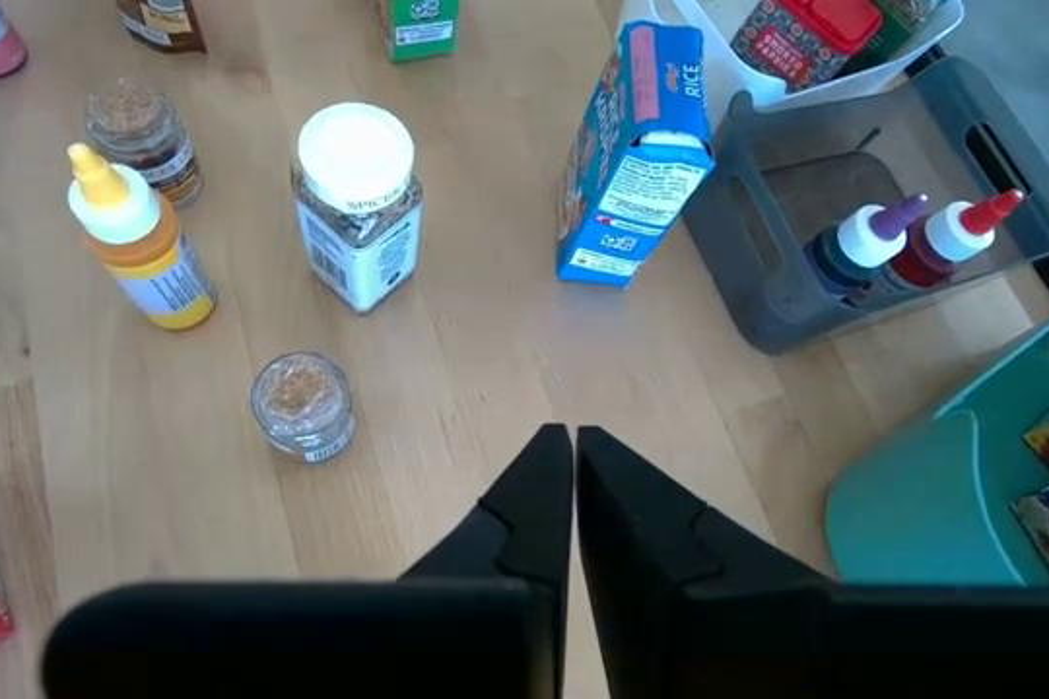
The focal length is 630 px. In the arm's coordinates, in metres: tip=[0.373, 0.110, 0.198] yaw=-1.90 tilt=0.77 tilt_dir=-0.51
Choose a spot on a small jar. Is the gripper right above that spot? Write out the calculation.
Small jar: pixel (304, 404)
Where the gripper would land: (466, 550)
Gap right in the picture ≈ -0.072 m
Gap up in the picture ≈ 0.051 m
Picture right, in the arm's axes = (cos(yaw), sin(yaw)) = (cos(-1.90), sin(-1.90)) = (-0.323, -0.946)
Picture up, in the arm's axes = (-sin(yaw), cos(yaw)) = (0.946, -0.323)
Move = gap right × picture right + gap up × picture up = -0.072 × (-0.323, -0.946) + 0.051 × (0.946, -0.323) = (0.072, 0.052) m
Goal = tip + move = (0.373, 0.110) + (0.072, 0.052) = (0.445, 0.162) m
Distance to move = √(0.072² + 0.052²) = 0.089 m
Lined up (within 0.02 m)? 0.089 ≥ 0.02, so no
